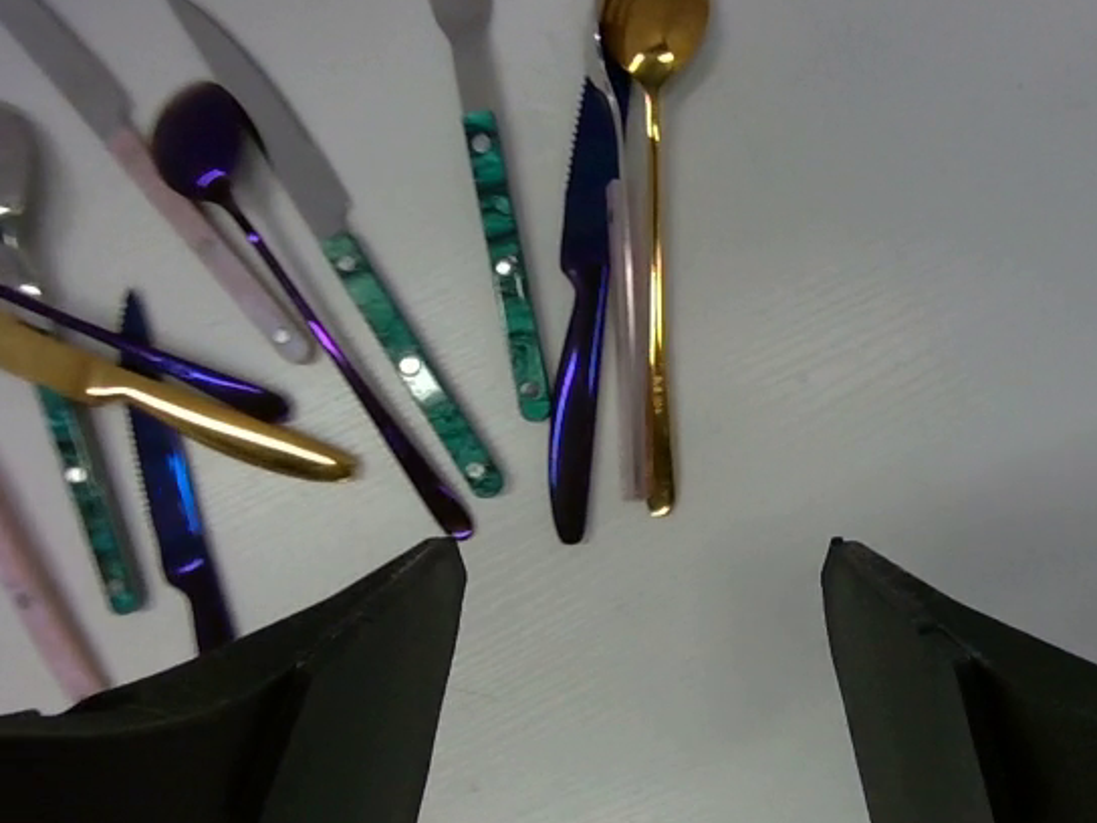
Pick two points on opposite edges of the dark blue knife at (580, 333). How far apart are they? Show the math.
True size ~ 16.6 cm
Edge pixels: (564, 541), (599, 90)
Size in pixels = sqrt((599 - 564)**2 + (541 - 90)**2) = 452 px
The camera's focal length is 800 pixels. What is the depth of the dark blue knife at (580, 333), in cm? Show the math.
Depth = focal length * true size / size in pixels = 800 * 16.6 / 452 = 29.4 cm
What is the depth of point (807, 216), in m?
0.29
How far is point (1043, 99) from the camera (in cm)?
28.2
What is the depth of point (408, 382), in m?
0.29
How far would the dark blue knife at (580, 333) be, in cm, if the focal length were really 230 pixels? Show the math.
Depth = focal length * true size / size in pixels = 230 * 16.6 / 452 = 8.4 cm
